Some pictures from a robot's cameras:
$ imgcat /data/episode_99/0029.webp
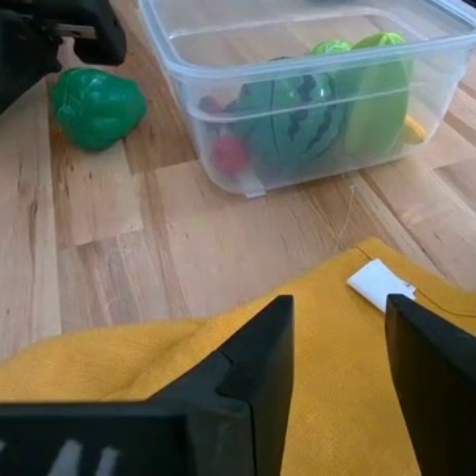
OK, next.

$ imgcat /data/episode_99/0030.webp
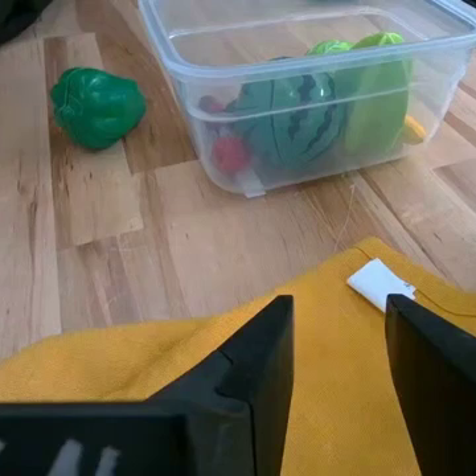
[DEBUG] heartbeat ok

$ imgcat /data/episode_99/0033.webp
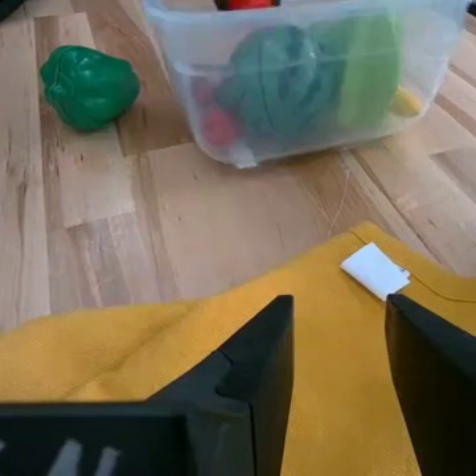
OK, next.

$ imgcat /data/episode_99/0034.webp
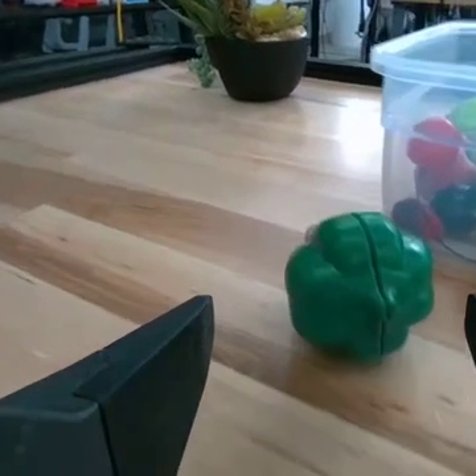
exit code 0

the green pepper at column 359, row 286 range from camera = 4.9 inches
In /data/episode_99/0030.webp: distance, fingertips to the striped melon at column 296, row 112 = 5.4 inches
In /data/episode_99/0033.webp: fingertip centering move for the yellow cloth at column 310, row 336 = 0.3 inches to the left and 1.6 inches down
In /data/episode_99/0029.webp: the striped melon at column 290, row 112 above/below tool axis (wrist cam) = 1.5 inches up
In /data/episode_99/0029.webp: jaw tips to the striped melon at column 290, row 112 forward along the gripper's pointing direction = 5.0 inches
